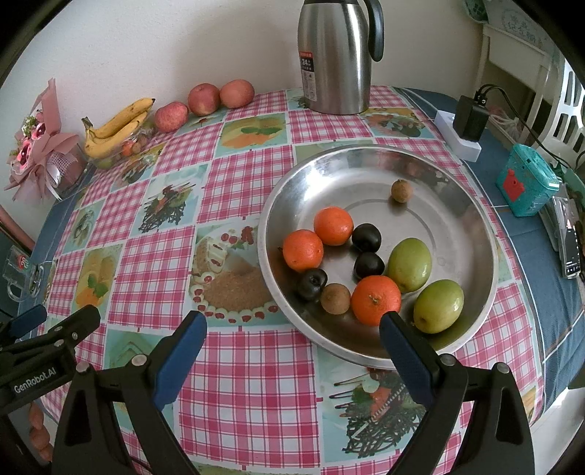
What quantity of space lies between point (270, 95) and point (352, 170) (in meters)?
0.33

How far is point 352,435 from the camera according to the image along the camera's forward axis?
0.408 ft

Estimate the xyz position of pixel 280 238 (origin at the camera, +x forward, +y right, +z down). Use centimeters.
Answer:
(20.4, -1.0, -1.2)

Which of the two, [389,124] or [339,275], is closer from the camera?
[339,275]

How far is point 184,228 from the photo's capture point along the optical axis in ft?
0.81

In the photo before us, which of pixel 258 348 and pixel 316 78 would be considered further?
pixel 316 78

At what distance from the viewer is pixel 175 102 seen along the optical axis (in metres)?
0.36

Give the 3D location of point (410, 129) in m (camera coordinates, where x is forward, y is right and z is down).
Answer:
(0.292, 0.196, -0.202)

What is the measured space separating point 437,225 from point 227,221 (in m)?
0.23

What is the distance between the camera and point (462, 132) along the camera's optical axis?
22.8 cm

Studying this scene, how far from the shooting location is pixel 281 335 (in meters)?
0.18

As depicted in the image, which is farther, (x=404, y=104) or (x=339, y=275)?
(x=404, y=104)

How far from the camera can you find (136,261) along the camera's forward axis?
235mm

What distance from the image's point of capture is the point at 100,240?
0.27 metres

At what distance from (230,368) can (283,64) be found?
55.0 centimetres

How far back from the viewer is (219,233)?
0.773 ft

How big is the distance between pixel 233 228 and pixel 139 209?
0.601 ft

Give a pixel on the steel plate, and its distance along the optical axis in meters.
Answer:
(456, 219), 0.195 meters
